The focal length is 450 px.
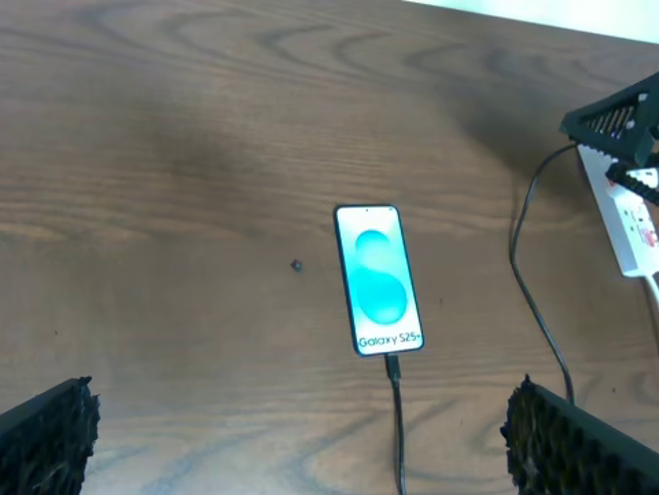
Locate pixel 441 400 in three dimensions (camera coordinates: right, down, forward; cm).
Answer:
(11.3, 15.6, 46.1)

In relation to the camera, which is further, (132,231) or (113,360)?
(132,231)

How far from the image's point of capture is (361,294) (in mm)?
463

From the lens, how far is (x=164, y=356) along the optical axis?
1.269 feet

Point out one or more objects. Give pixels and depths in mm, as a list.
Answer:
- white socket strip (632,222): 601 mm

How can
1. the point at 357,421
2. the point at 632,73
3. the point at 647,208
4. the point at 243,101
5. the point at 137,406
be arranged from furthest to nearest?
the point at 632,73, the point at 647,208, the point at 243,101, the point at 357,421, the point at 137,406

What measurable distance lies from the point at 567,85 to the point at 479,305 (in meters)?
0.408

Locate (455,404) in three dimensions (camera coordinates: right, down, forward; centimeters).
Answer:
(12.8, 16.2, 46.5)

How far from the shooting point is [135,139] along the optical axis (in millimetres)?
441

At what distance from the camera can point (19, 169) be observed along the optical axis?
39.5 cm

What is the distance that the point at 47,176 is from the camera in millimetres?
402

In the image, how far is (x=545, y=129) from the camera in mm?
644

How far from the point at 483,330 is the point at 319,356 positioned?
19.5cm

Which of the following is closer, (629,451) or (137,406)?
(629,451)

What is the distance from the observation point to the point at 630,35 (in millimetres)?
785

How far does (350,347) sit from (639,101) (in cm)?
31.0

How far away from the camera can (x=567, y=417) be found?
0.255ft

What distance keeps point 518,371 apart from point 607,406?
12.3cm
